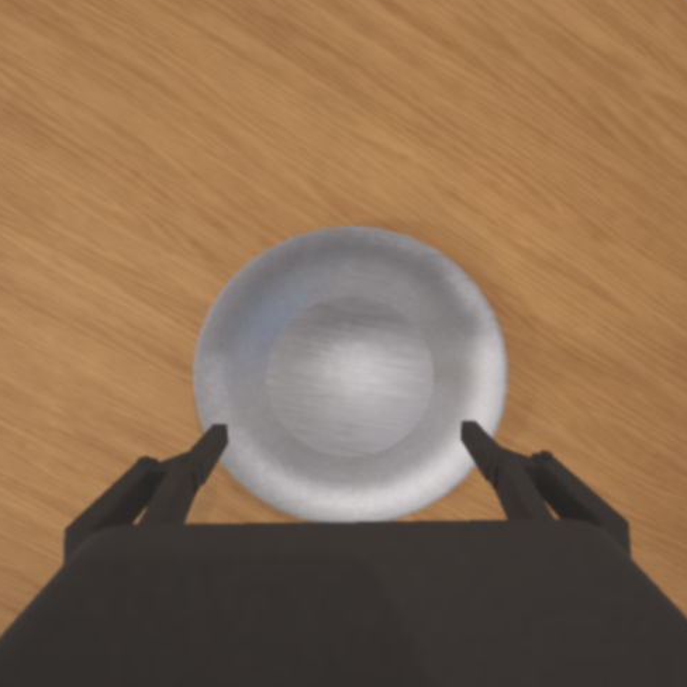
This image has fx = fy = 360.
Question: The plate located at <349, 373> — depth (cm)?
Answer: 24.9

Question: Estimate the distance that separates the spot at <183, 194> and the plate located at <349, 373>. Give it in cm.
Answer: 16.0

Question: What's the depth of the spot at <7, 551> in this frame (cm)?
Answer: 28.6

